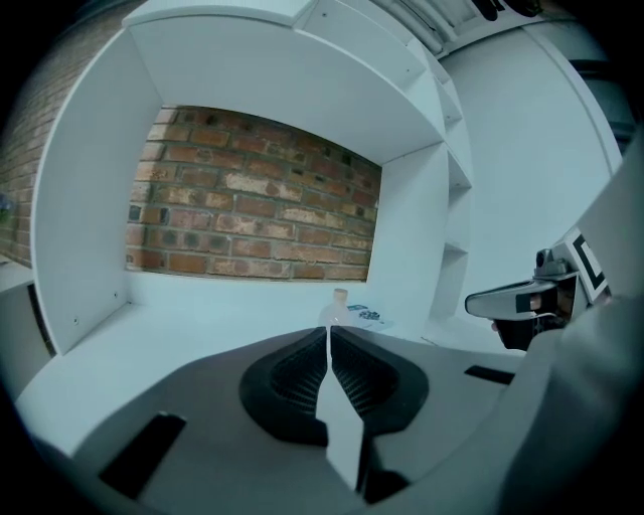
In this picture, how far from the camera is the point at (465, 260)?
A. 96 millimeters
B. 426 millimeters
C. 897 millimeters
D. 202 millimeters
B
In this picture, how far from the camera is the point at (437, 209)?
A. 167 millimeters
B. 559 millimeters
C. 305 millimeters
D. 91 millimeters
C
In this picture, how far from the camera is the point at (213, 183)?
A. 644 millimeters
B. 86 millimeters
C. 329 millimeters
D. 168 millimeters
C
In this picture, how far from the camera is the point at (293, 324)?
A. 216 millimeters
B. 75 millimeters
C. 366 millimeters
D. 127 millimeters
C
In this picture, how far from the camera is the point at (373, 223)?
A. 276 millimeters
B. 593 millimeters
B
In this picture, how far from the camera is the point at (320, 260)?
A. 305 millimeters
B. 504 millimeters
B
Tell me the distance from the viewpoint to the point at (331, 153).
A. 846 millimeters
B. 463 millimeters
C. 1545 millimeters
B
